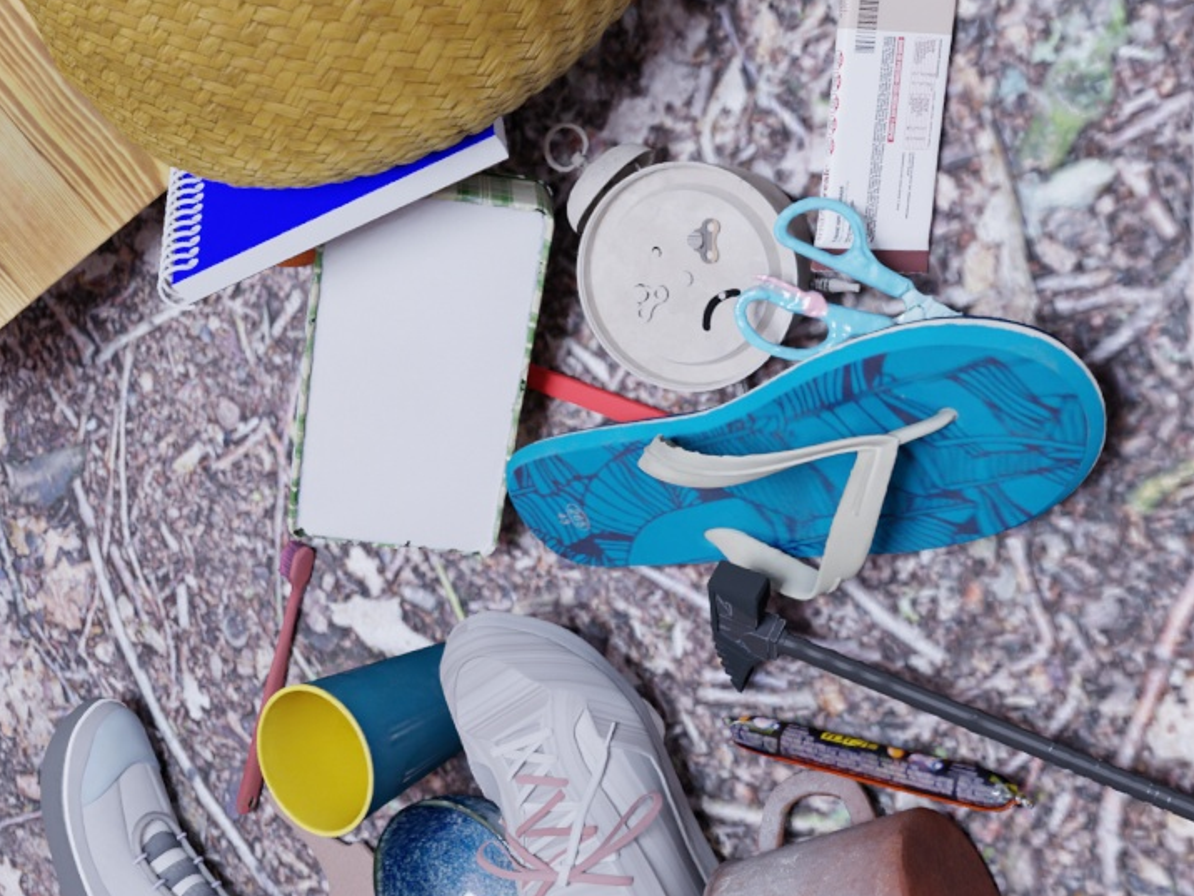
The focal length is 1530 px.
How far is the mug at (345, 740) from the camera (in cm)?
81.8
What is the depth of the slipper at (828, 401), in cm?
67.6
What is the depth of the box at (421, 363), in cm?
77.2
